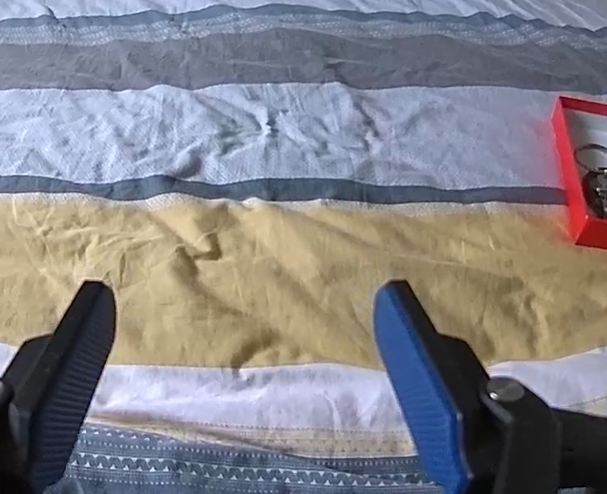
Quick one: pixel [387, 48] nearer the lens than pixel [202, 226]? no
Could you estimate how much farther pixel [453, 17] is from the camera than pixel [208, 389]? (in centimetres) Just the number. 44.8
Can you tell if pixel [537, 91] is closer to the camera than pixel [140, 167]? no
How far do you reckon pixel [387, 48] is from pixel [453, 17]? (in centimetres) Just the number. 20.1
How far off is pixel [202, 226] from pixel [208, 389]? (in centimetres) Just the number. 15.4
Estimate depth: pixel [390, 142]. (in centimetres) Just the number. 53.7
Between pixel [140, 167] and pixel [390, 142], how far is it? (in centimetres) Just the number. 26.2
